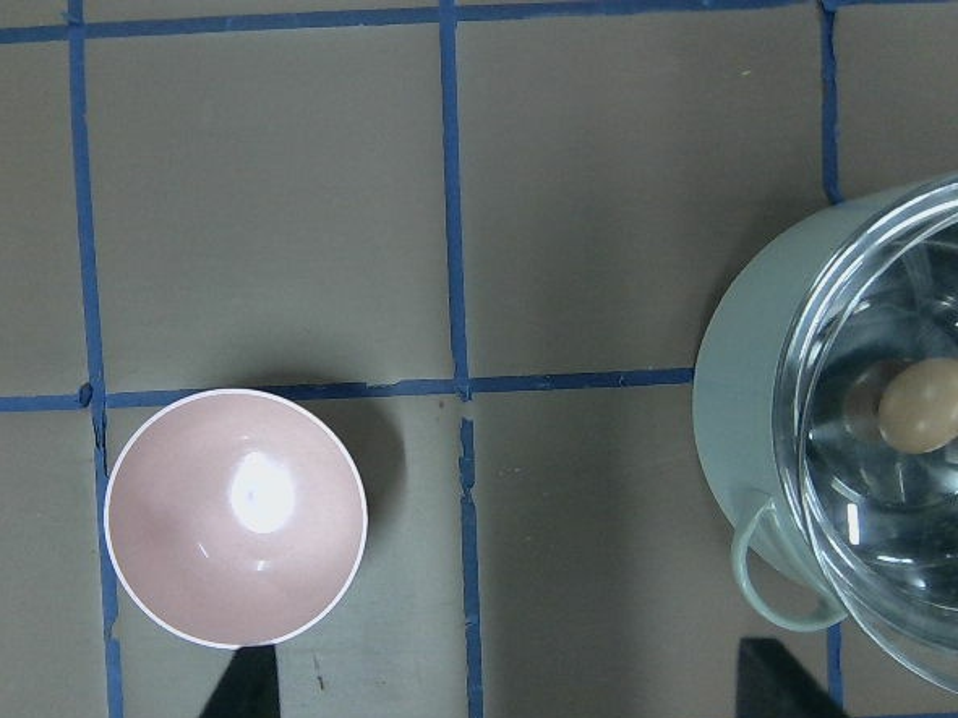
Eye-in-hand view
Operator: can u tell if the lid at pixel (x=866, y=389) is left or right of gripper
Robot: The lid at pixel (x=866, y=389) is positioned to the gripper's right.
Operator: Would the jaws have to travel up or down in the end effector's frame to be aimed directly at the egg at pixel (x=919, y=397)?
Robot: In the gripper frame, pointing straight at the egg at pixel (x=919, y=397) requires the gripper to move up.
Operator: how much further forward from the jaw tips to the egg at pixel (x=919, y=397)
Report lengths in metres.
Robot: Along the tool axis, the egg at pixel (x=919, y=397) sits beyond the tool tip by 0.227 metres.
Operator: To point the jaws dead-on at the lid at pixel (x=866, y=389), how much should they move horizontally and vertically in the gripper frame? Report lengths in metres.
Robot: To line the gripper up with the lid at pixel (x=866, y=389) in its own frame, it should move 0.228 metres right and 0.030 metres up.
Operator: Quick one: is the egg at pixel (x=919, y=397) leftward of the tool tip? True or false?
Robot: False.
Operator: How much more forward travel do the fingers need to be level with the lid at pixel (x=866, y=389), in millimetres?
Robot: Ignoring sideways offset, the lid at pixel (x=866, y=389) is ahead of the fingertips along the gripper's pointing direction by 270 millimetres.
